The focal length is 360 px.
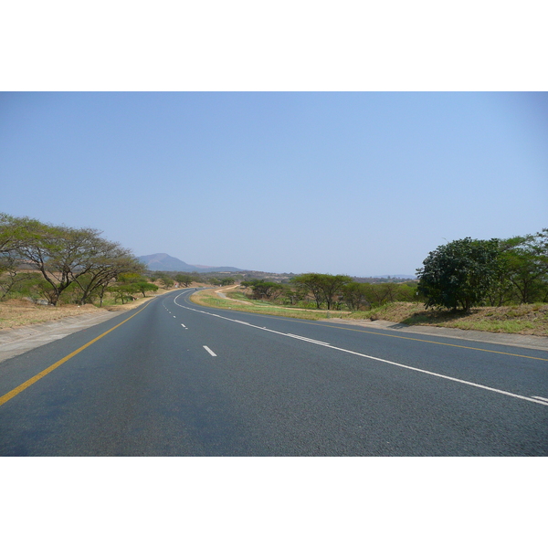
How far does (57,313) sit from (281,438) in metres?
26.2

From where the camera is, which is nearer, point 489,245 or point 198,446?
point 198,446

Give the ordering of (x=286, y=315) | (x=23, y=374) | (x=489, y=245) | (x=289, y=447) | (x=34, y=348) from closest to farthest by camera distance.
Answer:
(x=289, y=447), (x=23, y=374), (x=34, y=348), (x=489, y=245), (x=286, y=315)

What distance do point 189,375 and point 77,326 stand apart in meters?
16.4

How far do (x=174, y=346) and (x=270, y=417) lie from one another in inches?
301

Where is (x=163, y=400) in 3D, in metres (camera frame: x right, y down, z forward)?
(-1.73, 1.99, 5.59)

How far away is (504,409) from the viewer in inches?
191

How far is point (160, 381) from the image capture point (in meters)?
6.90

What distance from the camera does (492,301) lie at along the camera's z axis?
32.3 meters

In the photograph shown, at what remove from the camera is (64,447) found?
150 inches

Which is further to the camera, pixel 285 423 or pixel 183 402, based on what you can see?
pixel 183 402

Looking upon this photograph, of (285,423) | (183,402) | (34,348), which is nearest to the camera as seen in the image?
(285,423)

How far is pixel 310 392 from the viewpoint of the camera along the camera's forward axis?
5.98 m

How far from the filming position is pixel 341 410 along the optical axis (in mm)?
4977

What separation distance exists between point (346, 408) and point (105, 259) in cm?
4089

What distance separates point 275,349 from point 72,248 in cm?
3407

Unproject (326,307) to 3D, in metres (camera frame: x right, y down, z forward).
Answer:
(9.04, 5.74, 61.25)

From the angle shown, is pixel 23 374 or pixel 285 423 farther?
pixel 23 374

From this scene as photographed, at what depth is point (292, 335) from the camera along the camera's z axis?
14445 mm

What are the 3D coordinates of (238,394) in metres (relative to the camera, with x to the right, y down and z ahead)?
(-0.58, 2.00, 5.91)

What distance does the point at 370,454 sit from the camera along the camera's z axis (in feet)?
12.0

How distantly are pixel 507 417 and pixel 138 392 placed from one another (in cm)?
552

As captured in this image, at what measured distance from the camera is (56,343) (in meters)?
12.6
